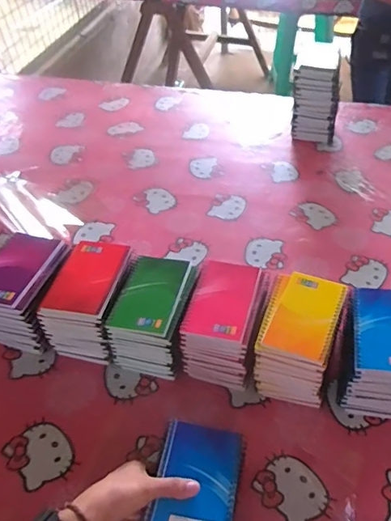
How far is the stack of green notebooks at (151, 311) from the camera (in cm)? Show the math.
Edge pixels: (160, 258), (135, 372)
Physical size ≈ 16.8 cm
Size in the image = √((160 - 135)² + (372 - 258)²) = 117 px
Focal length ≈ 470 px
Depth = focal length × physical size / size in the image = 470 × 16.8 / 117 = 67.5 cm
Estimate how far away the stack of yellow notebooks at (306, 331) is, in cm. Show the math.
Edge pixels: (312, 275), (281, 400)
Physical size ≈ 17.8 cm
Size in the image = √((312 - 281)² + (400 - 275)²) = 129 px
Depth = focal length × physical size / size in the image = 470 × 17.8 / 129 = 64.9 cm
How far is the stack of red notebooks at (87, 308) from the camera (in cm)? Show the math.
Edge pixels: (93, 242), (69, 357)
Physical size ≈ 17.3 cm
Size in the image = √((93 - 69)² + (357 - 242)²) = 117 px
Depth = focal length × physical size / size in the image = 470 × 17.3 / 117 = 69.5 cm
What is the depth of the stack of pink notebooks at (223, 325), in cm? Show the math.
Edge pixels: (232, 263), (210, 383)
Physical size ≈ 17.6 cm
Size in the image = √((232 - 210)² + (383 - 263)²) = 122 px
Depth = focal length × physical size / size in the image = 470 × 17.6 / 122 = 67.8 cm
